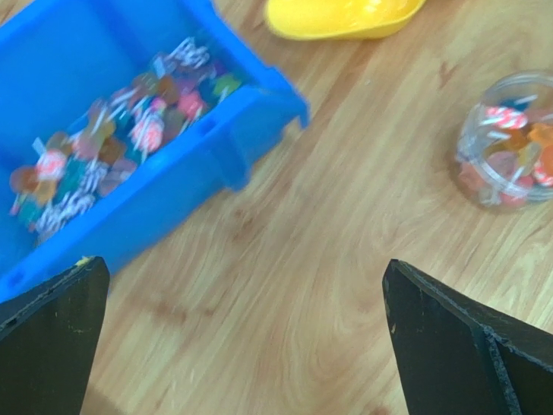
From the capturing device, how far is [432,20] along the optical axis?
0.405 metres

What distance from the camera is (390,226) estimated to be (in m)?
0.373

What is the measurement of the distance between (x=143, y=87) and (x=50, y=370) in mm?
328

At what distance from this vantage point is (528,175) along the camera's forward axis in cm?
33.6

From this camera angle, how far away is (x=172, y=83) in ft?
1.283

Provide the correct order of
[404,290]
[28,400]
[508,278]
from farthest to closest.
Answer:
[508,278] > [404,290] > [28,400]

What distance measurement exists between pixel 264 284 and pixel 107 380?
5.48 inches

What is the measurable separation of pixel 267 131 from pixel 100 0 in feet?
0.476

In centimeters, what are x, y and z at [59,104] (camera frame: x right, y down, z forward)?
(-17.1, -8.1, 37.8)

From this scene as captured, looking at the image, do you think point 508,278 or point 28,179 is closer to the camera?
point 508,278

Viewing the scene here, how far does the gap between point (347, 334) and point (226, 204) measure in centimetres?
13.3

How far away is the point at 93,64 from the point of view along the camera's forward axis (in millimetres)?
370

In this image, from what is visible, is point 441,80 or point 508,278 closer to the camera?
point 508,278

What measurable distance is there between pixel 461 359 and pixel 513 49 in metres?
0.365

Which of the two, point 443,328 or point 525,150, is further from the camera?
point 525,150

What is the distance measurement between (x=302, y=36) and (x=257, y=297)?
19.2 cm

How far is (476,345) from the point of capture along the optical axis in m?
0.093

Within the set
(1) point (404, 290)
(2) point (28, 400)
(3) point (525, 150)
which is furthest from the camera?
(3) point (525, 150)

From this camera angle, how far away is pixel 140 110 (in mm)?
391

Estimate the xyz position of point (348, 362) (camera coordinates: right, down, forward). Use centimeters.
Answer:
(5.1, 11.1, 35.5)

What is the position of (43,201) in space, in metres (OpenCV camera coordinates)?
(-0.185, -0.005, 0.380)

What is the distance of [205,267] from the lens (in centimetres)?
37.6

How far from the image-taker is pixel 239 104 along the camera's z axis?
10.81 inches
